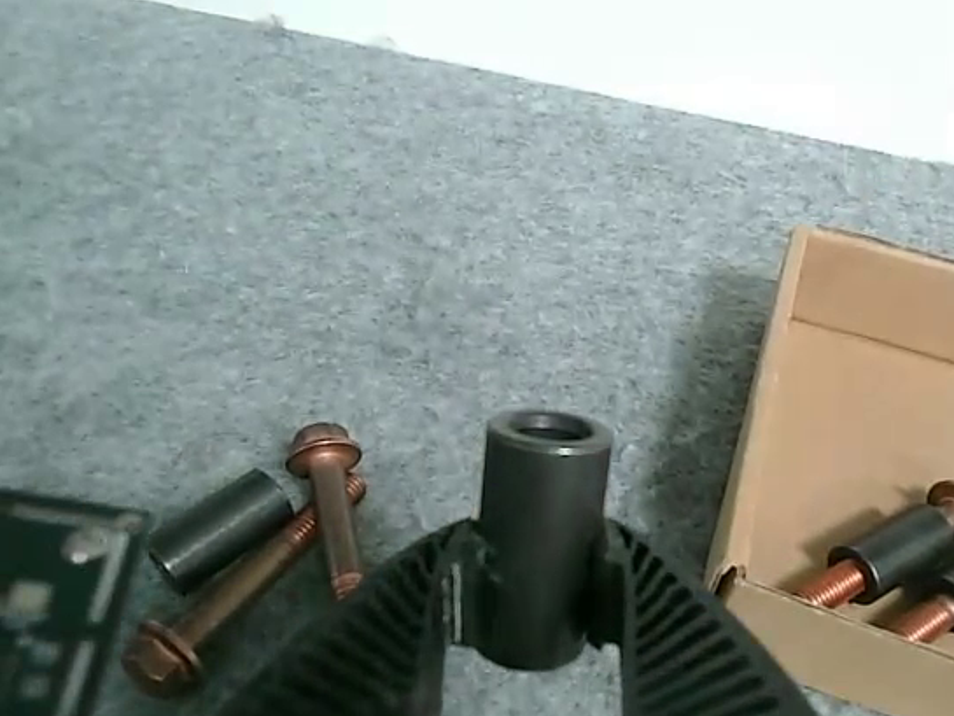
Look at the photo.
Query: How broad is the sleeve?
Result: 1.9 cm
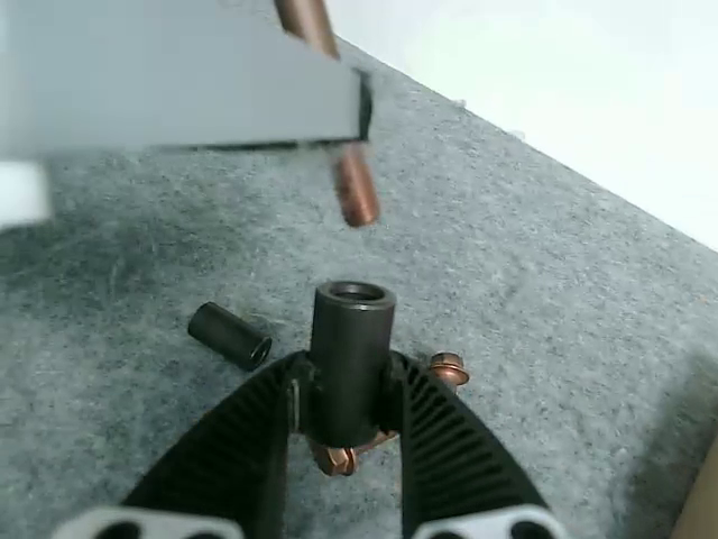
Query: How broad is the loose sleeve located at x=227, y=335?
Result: 1.7 cm
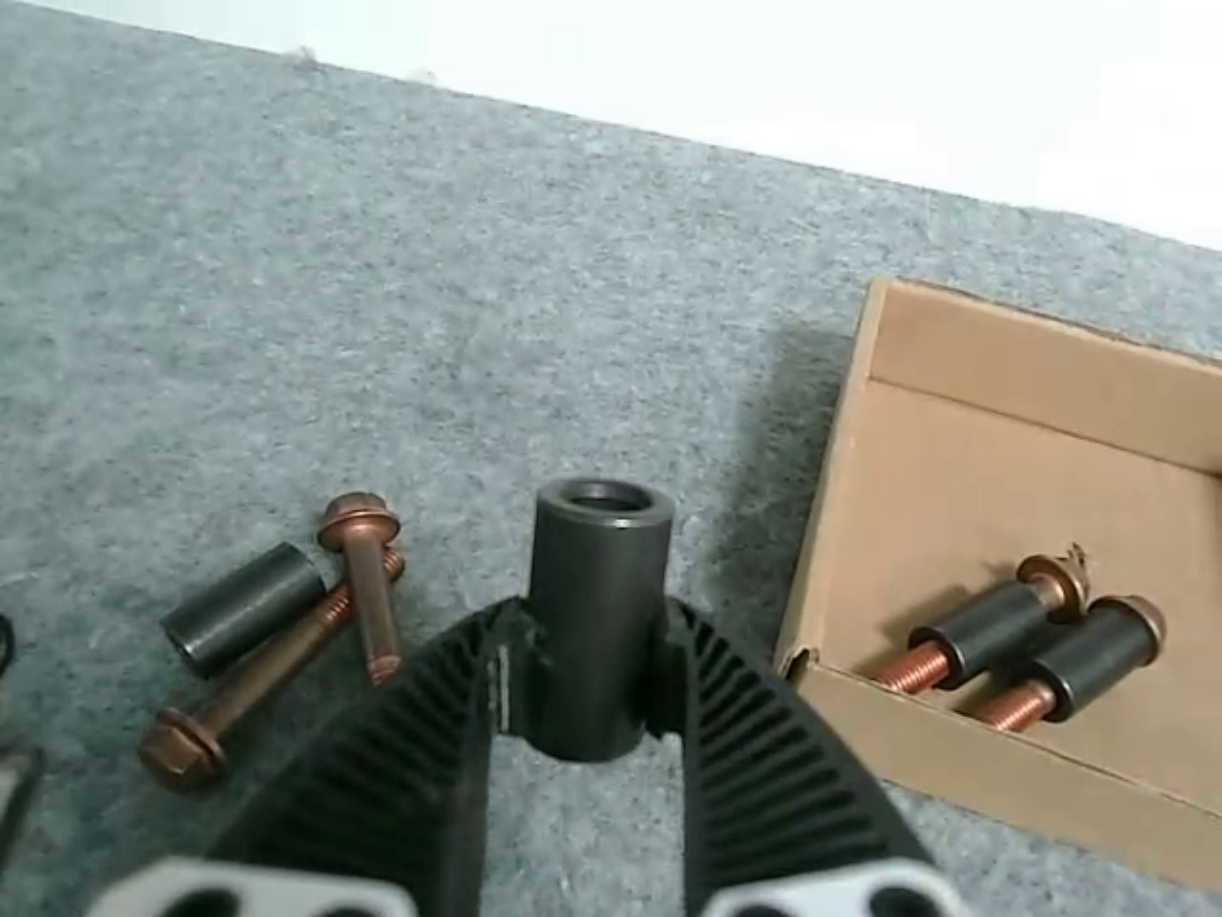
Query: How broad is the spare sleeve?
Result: 1.8 cm
